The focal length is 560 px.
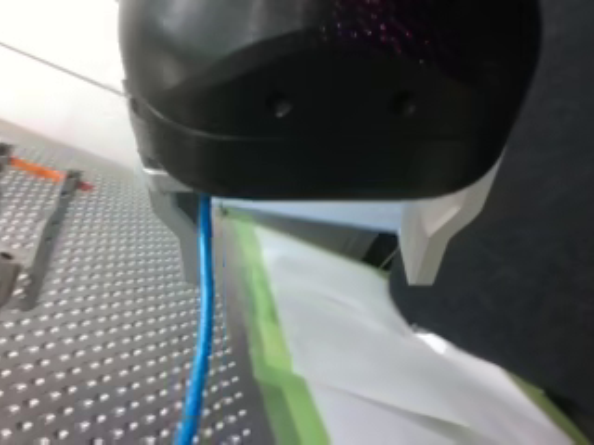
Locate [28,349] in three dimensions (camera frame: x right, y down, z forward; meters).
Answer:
(-0.177, 0.084, 0.362)

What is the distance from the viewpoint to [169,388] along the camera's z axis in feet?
1.282

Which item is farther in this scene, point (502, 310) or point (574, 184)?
point (502, 310)

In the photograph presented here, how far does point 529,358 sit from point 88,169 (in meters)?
0.663

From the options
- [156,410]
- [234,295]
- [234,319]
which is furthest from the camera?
[234,295]

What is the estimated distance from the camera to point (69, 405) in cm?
33.1

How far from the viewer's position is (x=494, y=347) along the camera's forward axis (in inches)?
32.00

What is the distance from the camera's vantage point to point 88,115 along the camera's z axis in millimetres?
1259

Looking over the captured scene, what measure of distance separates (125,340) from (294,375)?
0.500 feet

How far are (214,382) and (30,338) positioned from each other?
13.5 cm

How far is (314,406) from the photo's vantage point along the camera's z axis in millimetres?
459

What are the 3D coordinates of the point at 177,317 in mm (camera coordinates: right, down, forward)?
(-105, 84, 489)

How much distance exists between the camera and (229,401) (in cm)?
41.2

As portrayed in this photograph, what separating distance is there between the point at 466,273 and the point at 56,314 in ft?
1.952

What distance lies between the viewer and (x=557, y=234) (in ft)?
2.515

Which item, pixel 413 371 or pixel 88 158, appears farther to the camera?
pixel 88 158

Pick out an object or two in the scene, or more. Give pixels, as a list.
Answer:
- blue cable [201, 325]

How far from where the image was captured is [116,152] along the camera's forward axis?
4.282 feet
